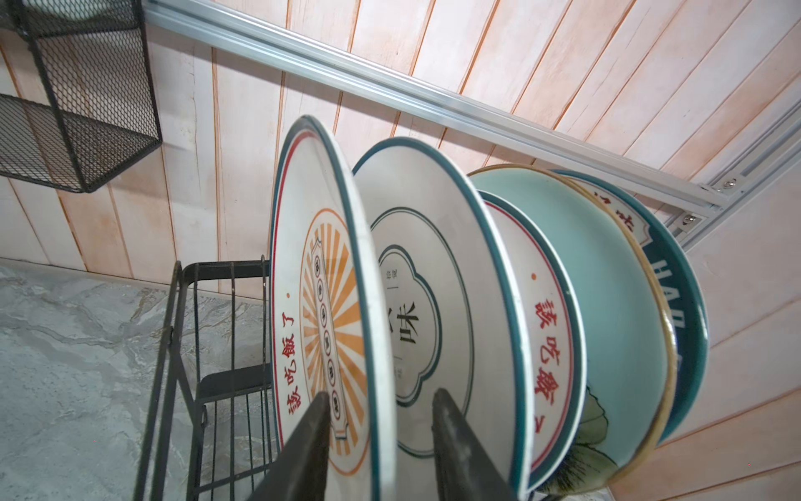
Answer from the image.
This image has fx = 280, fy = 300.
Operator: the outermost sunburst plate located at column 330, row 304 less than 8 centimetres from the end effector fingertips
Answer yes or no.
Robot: yes
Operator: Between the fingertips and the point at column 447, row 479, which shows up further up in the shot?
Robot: the fingertips
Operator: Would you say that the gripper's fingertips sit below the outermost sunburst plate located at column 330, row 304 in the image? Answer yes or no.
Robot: yes
